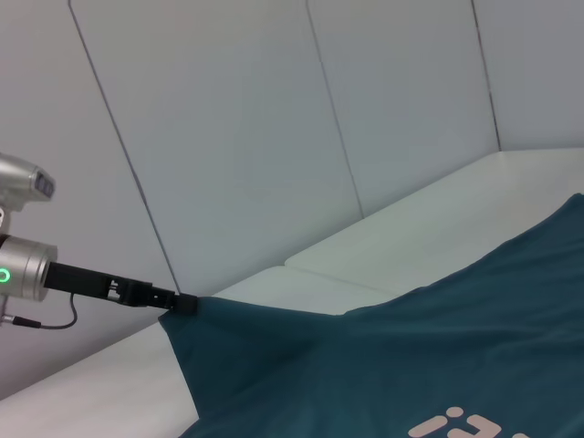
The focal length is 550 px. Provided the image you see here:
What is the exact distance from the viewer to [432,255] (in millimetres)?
798

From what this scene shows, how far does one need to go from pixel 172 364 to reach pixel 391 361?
12.20 inches

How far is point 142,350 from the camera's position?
78.9 cm

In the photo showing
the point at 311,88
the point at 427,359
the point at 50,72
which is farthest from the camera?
the point at 311,88

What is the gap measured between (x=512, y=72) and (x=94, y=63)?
797mm

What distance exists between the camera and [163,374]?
2.294ft

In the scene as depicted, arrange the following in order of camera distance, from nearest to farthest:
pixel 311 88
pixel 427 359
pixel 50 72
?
pixel 427 359 → pixel 50 72 → pixel 311 88

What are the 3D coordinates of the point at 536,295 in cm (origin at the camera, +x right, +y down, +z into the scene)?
(25.7, 7.9, 60.0)

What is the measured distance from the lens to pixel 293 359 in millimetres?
612

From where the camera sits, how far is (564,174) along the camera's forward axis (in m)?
0.939

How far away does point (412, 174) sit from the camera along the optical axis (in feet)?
3.714

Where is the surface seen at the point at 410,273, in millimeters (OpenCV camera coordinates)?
(155, 71, 759)

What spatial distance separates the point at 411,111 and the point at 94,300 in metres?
0.687

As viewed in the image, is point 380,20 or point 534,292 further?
point 380,20

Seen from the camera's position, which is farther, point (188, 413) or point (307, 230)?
point (307, 230)

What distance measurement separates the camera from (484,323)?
0.576 m

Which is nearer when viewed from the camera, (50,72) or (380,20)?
(50,72)

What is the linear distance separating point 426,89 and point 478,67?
0.145m

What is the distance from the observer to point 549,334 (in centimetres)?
51.9

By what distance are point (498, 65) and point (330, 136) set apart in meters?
0.407

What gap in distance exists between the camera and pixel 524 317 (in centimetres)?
56.4

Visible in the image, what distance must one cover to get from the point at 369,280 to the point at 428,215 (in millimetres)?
244

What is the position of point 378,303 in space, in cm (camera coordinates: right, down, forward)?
(10.3, 10.4, 70.3)
